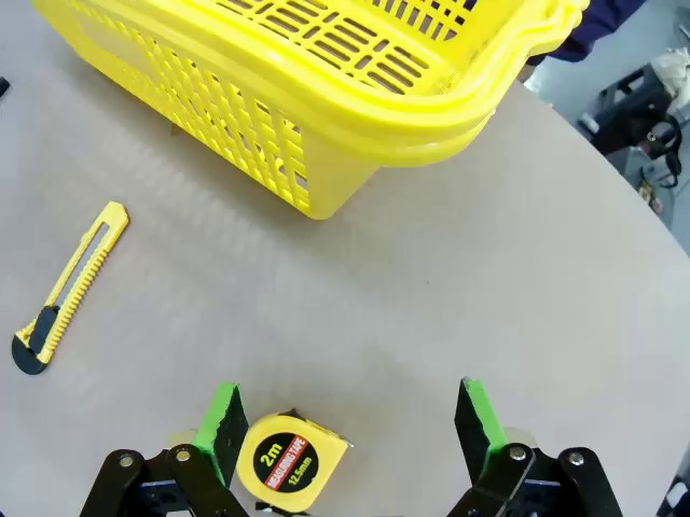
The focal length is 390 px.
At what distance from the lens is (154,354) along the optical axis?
0.767 feet

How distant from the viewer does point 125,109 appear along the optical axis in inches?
10.33

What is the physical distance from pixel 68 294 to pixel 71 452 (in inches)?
4.53

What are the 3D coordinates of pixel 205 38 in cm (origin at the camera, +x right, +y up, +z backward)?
(-3.2, 5.2, -7.4)

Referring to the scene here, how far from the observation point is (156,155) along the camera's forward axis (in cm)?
25.9

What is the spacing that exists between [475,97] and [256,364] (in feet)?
0.694

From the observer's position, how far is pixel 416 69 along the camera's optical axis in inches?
11.61

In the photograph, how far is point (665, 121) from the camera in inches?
44.48

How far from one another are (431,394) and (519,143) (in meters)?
0.218

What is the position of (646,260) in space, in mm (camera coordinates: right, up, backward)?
(294, 9, -304)

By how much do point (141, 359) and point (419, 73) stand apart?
0.304m

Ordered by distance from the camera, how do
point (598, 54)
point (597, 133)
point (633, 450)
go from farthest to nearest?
point (598, 54), point (597, 133), point (633, 450)

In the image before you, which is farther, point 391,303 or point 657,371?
point 657,371

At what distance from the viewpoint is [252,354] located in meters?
0.243

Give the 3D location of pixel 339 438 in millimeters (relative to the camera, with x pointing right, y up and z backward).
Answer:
(-4, -103, -224)

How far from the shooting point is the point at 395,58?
0.298m

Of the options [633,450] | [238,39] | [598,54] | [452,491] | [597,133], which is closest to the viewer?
[238,39]

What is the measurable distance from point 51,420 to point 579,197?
464 mm

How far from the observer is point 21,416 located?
0.679 ft

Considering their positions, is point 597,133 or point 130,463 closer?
point 130,463

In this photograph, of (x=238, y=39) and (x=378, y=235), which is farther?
(x=378, y=235)

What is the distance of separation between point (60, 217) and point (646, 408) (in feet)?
1.740

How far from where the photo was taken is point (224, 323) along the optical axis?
0.802ft
